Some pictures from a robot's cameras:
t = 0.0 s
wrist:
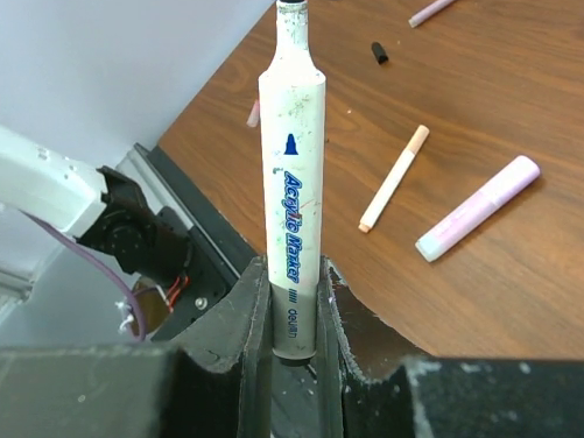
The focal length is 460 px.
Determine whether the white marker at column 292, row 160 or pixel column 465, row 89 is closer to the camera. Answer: The white marker at column 292, row 160
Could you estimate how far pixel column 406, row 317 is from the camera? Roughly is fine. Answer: About 39 cm
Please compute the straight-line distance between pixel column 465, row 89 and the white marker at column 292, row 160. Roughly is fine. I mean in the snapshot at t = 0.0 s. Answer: About 42 cm
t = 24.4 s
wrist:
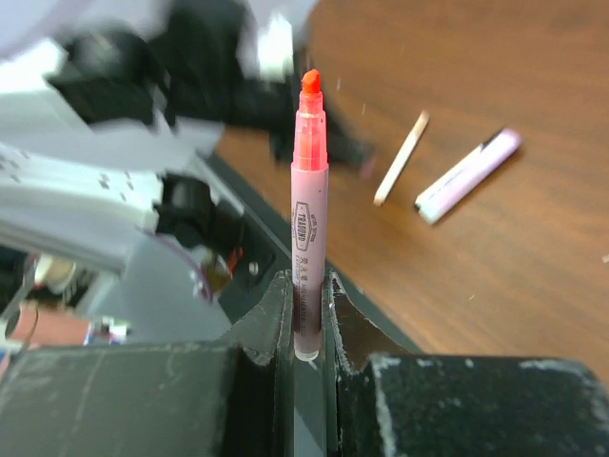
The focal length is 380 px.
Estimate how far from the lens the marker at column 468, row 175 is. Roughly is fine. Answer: About 39 cm
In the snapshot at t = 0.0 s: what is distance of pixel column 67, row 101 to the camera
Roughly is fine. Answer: About 69 cm
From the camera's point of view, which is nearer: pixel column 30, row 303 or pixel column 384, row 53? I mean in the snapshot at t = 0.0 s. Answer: Pixel column 384, row 53
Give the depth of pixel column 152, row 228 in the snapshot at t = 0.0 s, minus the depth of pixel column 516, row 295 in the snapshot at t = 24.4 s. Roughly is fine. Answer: 16 cm
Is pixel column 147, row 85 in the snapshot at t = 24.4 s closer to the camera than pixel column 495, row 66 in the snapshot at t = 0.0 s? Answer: Yes
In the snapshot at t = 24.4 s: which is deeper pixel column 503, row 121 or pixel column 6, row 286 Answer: Pixel column 6, row 286
